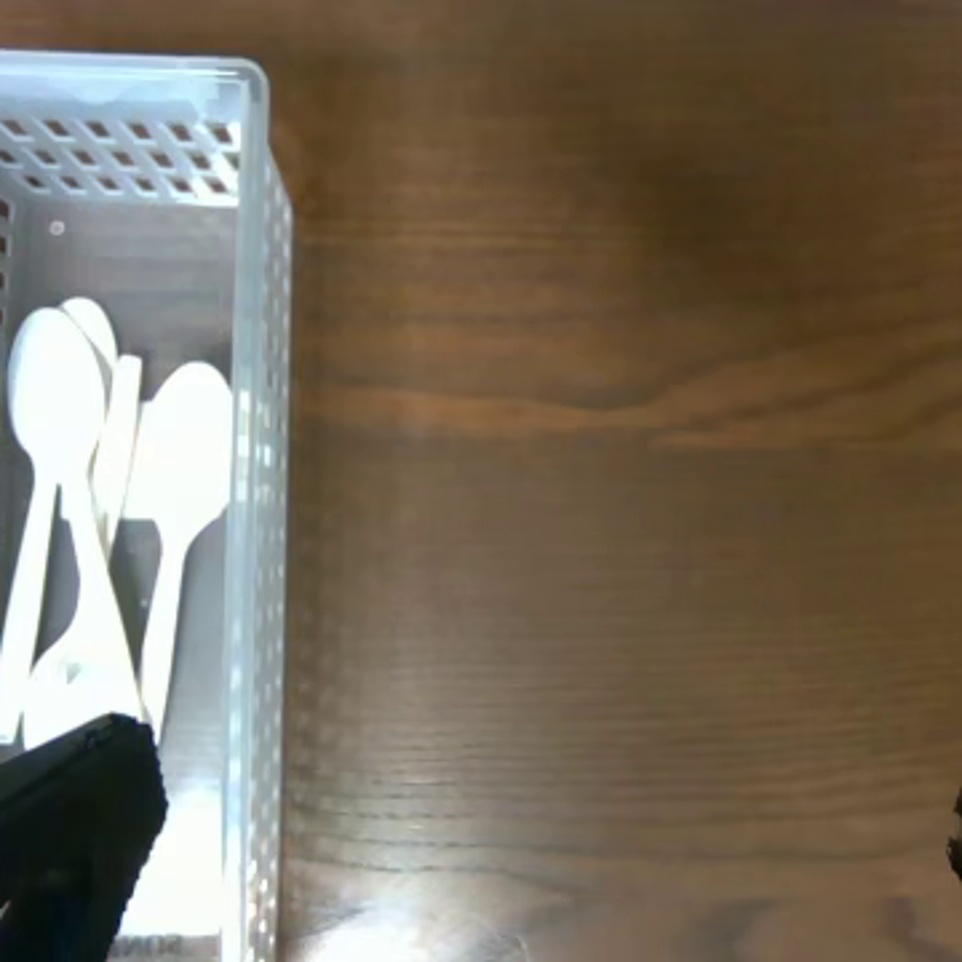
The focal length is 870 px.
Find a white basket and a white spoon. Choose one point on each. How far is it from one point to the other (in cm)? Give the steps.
White basket: pixel (46, 177), depth ≈ 31.9 cm
White spoon: pixel (183, 452), depth ≈ 33.0 cm
Offset in the image plane ≈ 11.2 cm
Depth offset = 33.0 − 31.9 = 1.1 cm
Straight-line distance = √(offset in the image plane² + depth offset²) = √(11.2² + 1.1²) = 11.3 cm
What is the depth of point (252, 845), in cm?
27.7
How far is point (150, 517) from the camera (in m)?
0.330
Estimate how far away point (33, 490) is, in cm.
32.6
